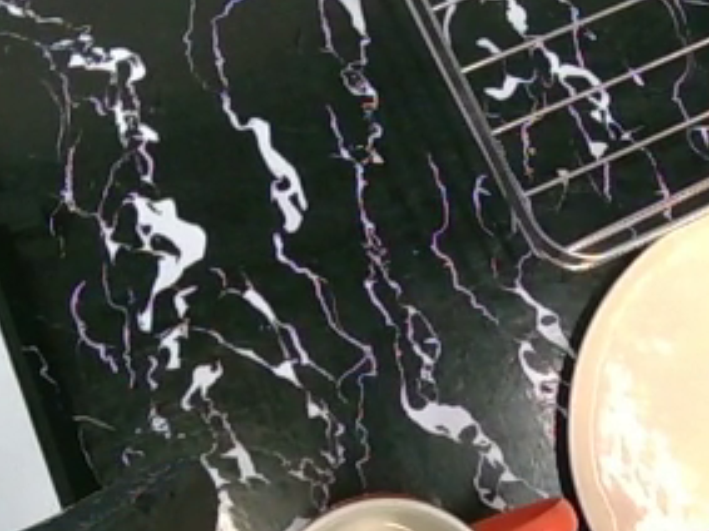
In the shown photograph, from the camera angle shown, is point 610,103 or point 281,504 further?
point 610,103

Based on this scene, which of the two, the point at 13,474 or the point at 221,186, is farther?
the point at 221,186

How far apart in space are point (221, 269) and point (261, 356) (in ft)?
0.136

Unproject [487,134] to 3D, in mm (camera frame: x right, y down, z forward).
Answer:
(59, -58, 435)

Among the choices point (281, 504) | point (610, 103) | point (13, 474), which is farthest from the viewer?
point (610, 103)

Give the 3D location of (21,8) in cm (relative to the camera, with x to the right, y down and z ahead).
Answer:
(-13.9, -10.8, 45.3)

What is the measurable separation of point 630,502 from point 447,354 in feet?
0.337

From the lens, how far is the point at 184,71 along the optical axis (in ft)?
1.469

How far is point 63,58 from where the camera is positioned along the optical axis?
449 millimetres

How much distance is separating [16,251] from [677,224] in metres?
0.281

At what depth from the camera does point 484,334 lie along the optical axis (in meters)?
0.427

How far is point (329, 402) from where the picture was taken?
1.390ft

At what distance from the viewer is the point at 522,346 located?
42.6cm

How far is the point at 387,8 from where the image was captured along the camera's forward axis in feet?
1.483

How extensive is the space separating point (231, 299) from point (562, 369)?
0.146 meters

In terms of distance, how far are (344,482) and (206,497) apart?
27.9 centimetres

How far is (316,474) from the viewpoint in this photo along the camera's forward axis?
1.373 feet

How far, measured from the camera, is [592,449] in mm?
409

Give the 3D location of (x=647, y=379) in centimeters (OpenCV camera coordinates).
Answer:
(12.9, 5.0, 41.5)

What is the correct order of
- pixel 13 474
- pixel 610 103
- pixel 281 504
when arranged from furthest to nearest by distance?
pixel 610 103 → pixel 281 504 → pixel 13 474

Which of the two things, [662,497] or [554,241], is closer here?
[662,497]

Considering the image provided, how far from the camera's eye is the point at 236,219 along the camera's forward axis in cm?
43.7

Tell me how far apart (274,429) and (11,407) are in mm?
101
